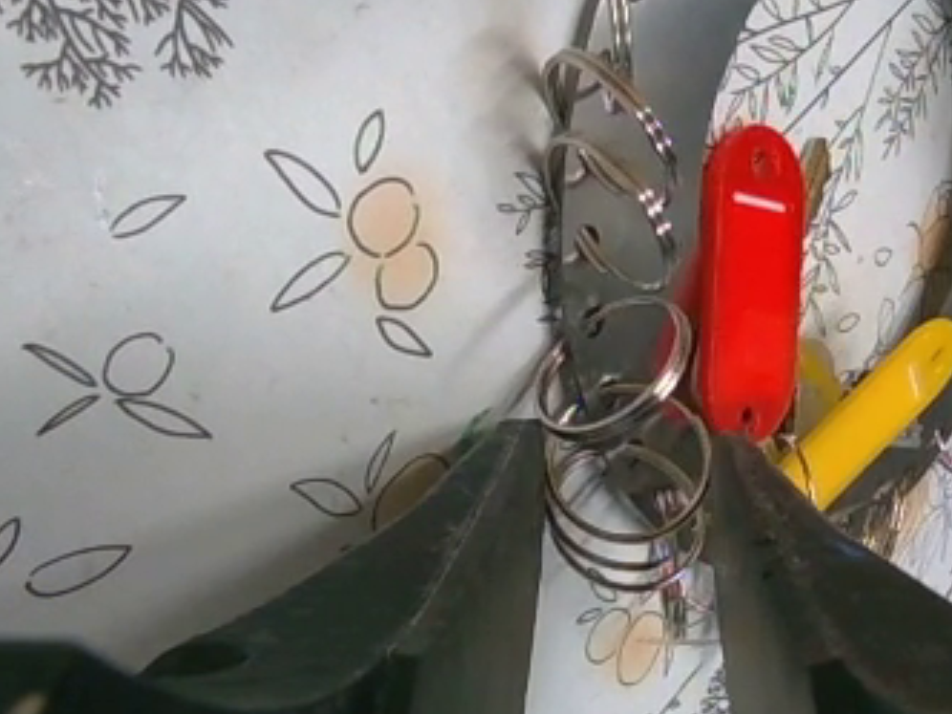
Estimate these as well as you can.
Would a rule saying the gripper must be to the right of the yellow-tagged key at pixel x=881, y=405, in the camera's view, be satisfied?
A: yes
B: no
B
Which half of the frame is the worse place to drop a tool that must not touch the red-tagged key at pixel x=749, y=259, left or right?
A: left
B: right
B
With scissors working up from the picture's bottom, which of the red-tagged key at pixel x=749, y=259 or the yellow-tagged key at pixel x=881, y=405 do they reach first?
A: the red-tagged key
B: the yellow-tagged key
B
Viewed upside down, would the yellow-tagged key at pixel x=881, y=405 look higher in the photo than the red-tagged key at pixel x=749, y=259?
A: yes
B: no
A
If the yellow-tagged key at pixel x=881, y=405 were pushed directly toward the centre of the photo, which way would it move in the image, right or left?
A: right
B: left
B
